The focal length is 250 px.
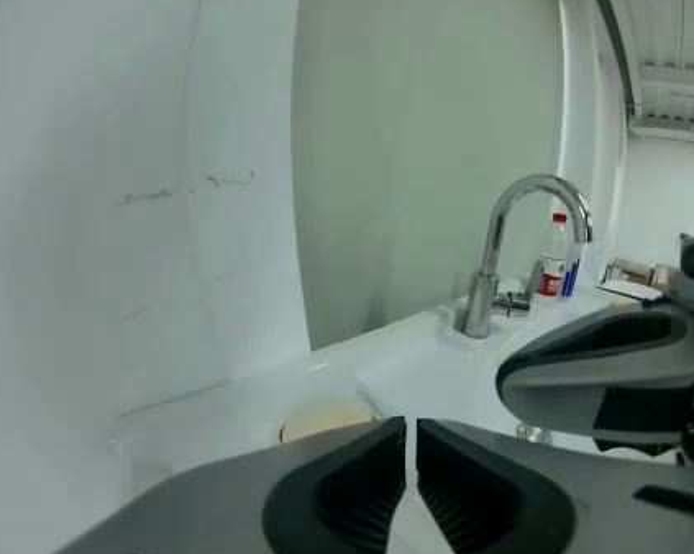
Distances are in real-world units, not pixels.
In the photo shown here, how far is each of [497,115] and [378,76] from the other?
47.7 cm

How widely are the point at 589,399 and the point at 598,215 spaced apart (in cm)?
192.1

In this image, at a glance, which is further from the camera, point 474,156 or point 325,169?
point 474,156

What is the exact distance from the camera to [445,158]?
21.55 inches

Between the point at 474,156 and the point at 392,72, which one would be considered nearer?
the point at 392,72

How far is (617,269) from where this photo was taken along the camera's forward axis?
1760 millimetres

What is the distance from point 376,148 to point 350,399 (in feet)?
1.42

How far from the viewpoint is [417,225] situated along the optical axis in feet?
1.81

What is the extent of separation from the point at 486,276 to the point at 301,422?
32.0 cm

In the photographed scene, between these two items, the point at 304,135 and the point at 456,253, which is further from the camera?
the point at 456,253

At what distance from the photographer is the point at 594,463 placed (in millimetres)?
35

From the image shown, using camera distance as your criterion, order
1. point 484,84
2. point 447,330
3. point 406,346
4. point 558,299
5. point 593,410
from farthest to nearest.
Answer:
1. point 484,84
2. point 558,299
3. point 447,330
4. point 406,346
5. point 593,410

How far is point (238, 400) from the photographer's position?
24.2 centimetres

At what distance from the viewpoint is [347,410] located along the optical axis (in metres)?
0.25

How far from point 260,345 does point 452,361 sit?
0.26 meters

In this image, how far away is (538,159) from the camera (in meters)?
0.83

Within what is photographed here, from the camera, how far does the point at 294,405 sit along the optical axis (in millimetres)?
255

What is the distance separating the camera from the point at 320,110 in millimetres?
383

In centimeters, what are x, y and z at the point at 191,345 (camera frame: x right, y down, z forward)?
(-15.3, 6.2, 22.6)

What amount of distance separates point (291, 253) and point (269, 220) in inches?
1.53

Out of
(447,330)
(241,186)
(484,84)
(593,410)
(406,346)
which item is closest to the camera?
(593,410)

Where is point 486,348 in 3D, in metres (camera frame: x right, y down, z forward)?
(0.218, 0.114, 0.339)

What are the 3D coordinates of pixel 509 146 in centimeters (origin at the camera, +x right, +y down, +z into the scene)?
(53.2, -47.1, 68.6)
